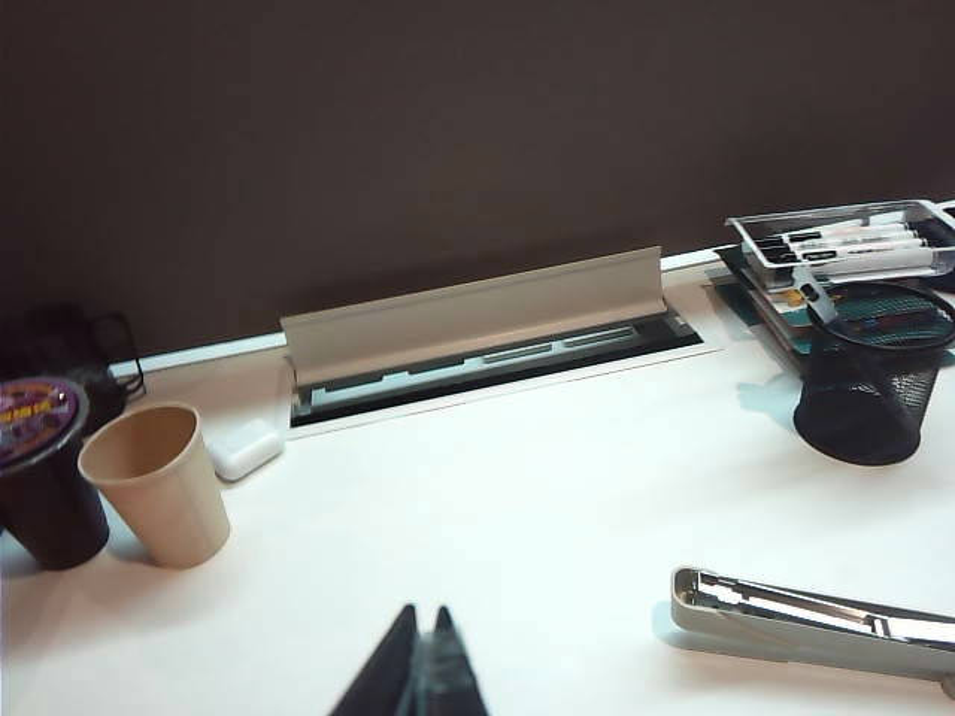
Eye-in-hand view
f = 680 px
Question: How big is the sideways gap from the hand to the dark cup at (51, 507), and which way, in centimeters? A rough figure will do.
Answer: left: 27 cm

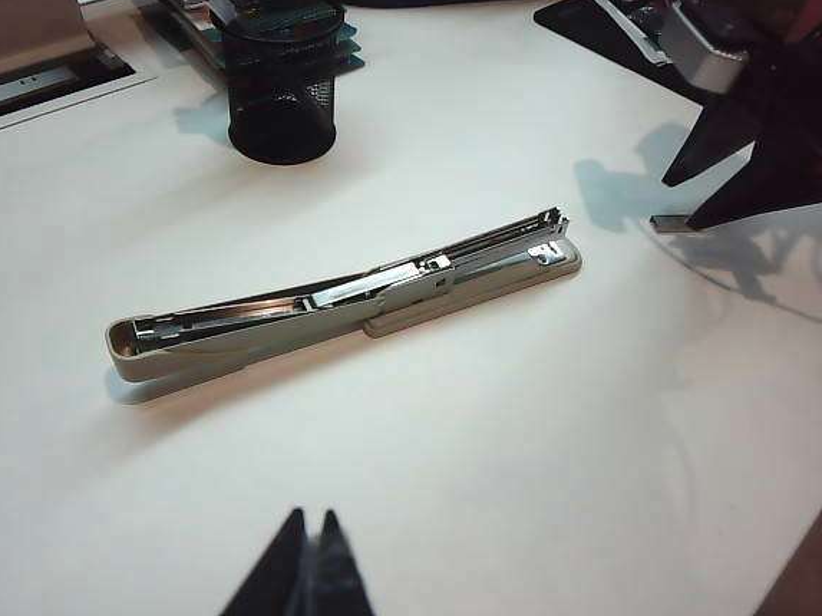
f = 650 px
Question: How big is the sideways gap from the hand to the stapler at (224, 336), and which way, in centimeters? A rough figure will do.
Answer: left: 7 cm

